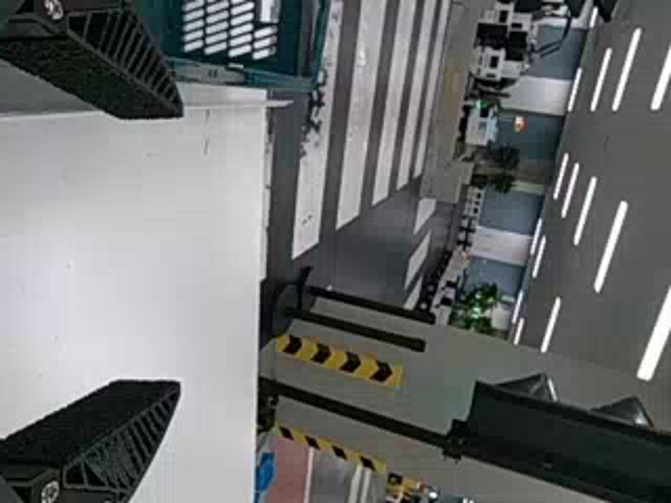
### Which of the surface at (590, 367) and the surface at (353, 260) is at the front, depth-wise?
surface at (590, 367)

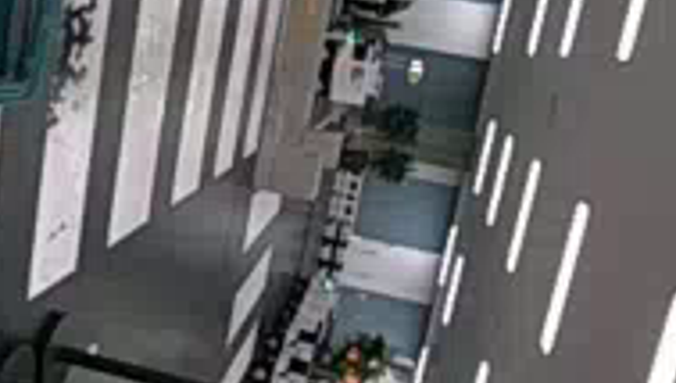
### Which of the surface at (373, 159) and the surface at (73, 44) is at the front, depth-wise?
surface at (73, 44)

